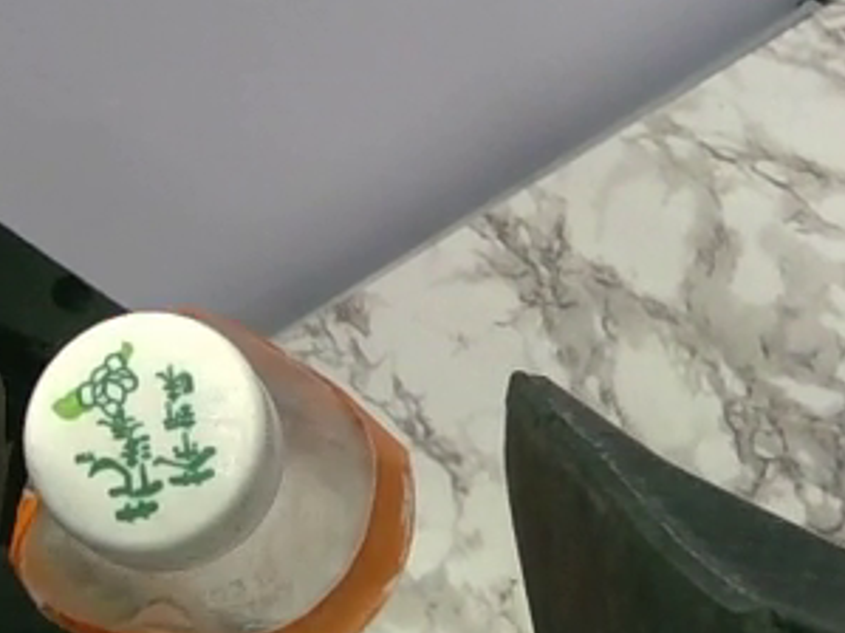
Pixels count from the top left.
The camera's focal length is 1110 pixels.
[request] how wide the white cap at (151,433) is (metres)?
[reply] 0.028 m.
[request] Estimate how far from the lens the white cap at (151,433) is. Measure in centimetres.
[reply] 12.8 cm.
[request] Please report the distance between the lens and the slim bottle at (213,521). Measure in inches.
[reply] 4.9 in.
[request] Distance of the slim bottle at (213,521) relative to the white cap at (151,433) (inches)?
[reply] 0.5 in.
